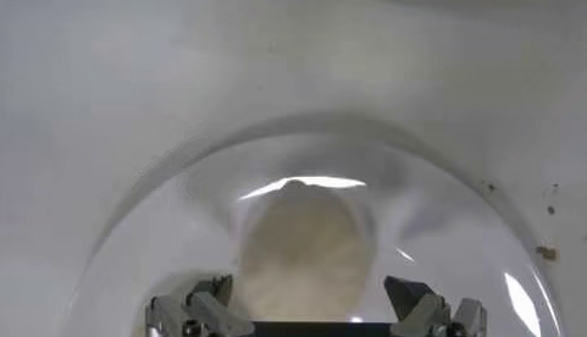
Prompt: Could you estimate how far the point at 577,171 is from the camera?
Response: 28.0 cm

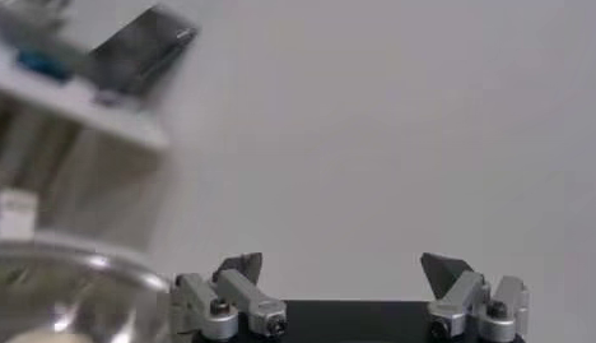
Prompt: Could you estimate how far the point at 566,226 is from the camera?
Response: 32.9 cm

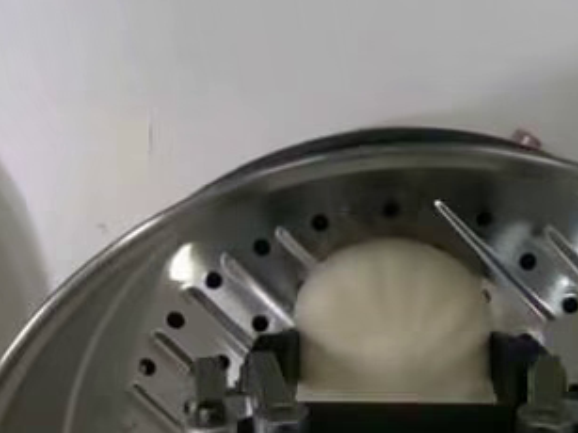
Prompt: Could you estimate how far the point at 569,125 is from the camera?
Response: 36.2 cm

